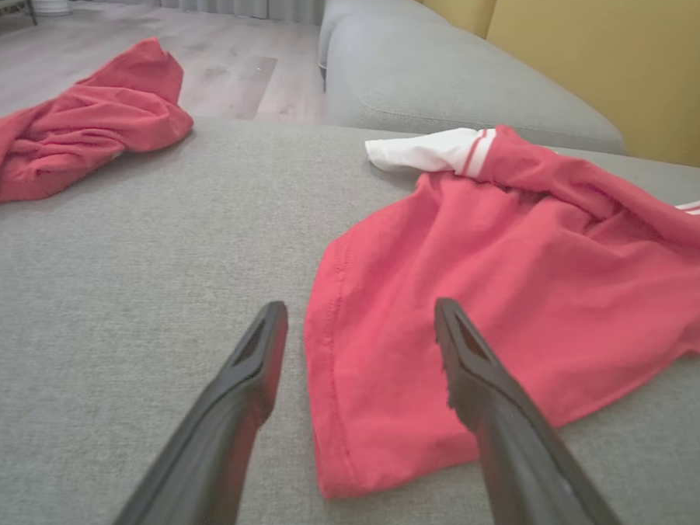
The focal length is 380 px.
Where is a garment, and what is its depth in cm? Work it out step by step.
Position in the image: (29, 151)
Edges: (4, 117), (45, 197)
Apparent size = √((45 - 4)² + (197 - 117)²) = 90 px
Physical size ≈ 6.1 cm
Depth = focal length × physical size / apparent size = 380 × 6.1 / 90 = 25.8 cm
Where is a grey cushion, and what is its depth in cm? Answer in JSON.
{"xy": [60, 307], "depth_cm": 19.8}
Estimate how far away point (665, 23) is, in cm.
69.4
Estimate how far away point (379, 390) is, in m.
0.181
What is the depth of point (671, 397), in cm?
20.5
